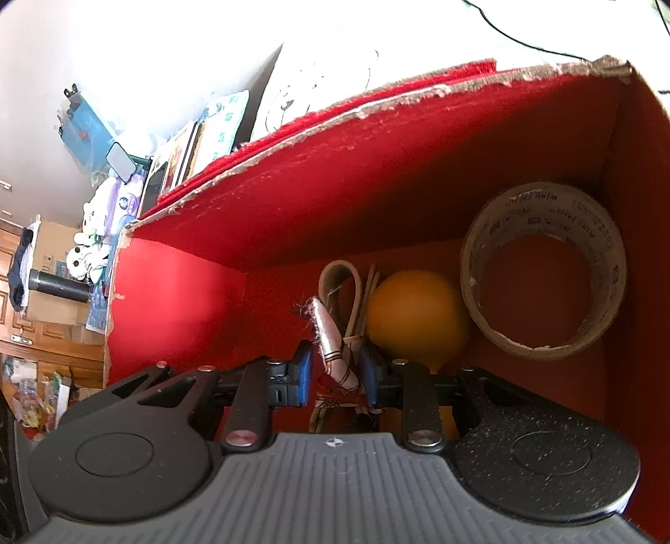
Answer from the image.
(1) Which has the lower depth value, point column 198, row 95 or point column 494, row 181?
Solution: point column 494, row 181
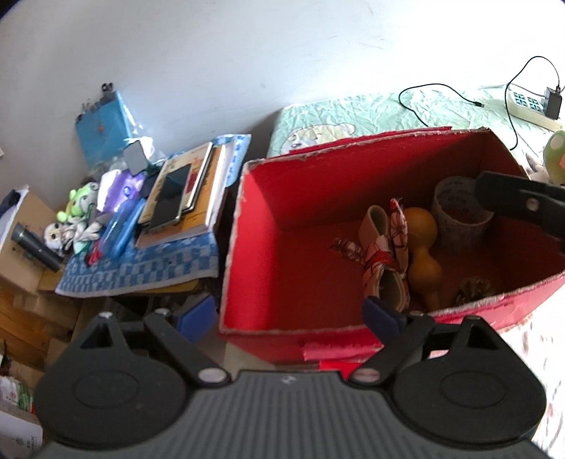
(2) Which has the lower depth value, point column 241, row 138 or point column 243, row 237?
Solution: point column 243, row 237
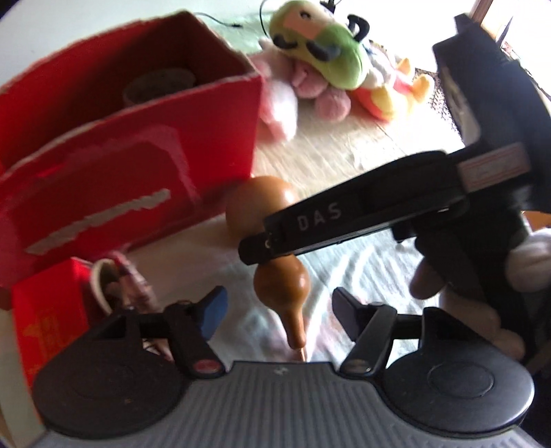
(3) Which has the lower depth value, point column 151, row 34 or point column 267, row 23?
Solution: point column 151, row 34
